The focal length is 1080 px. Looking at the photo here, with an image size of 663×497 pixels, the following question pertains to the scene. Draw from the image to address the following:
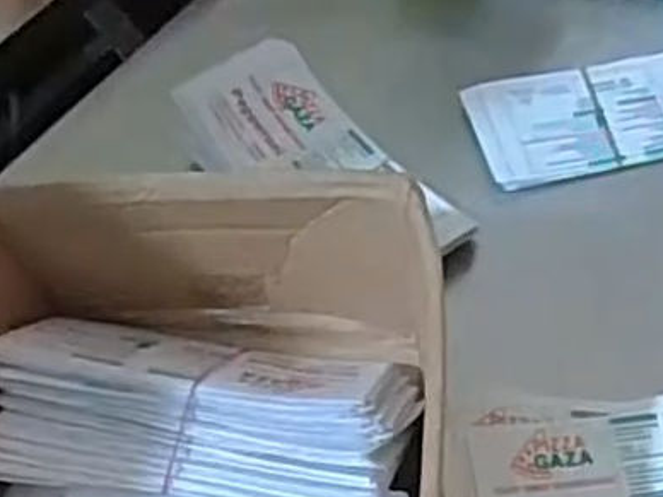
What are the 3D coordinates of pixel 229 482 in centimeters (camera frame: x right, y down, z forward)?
(-3.7, 8.5, 39.0)

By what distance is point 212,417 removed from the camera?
401 millimetres

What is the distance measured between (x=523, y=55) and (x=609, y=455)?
0.307m

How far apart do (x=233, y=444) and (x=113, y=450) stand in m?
0.046

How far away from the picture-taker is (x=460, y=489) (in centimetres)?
44.8

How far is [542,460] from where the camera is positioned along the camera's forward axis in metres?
0.454

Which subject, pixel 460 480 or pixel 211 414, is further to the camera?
pixel 460 480

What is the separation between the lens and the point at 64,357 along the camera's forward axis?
1.409ft

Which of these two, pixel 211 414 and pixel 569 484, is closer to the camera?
pixel 211 414

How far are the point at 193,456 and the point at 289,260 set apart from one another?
9.9cm

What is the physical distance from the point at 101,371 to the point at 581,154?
0.896 ft

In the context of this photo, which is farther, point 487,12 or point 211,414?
point 487,12

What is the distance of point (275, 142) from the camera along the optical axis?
567 mm

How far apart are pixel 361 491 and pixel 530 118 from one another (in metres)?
0.261

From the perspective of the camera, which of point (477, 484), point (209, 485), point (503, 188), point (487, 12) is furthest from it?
point (487, 12)

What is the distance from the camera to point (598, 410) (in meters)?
0.468

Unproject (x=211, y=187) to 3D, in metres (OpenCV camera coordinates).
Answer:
(-0.047, -0.024, 0.428)

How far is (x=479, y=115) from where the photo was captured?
57.2cm

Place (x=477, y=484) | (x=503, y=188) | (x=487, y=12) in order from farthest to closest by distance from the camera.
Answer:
(x=487, y=12) > (x=503, y=188) > (x=477, y=484)

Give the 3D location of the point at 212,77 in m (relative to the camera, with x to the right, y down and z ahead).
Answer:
(-0.062, -0.089, 0.575)

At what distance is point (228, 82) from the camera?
57.6cm

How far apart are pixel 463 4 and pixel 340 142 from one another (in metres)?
0.171

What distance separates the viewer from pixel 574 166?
21.75 inches
